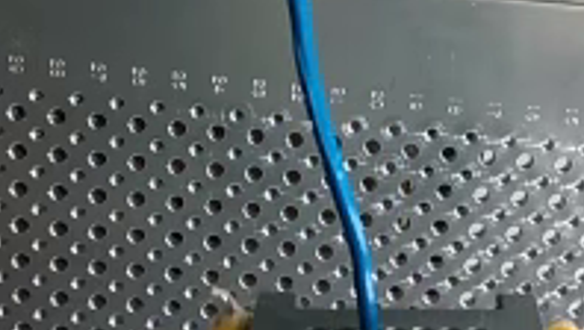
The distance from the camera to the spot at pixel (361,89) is 44.9 cm.
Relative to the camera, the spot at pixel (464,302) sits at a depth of 47.5 cm.
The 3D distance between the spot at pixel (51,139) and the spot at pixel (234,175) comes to 9.4 cm.
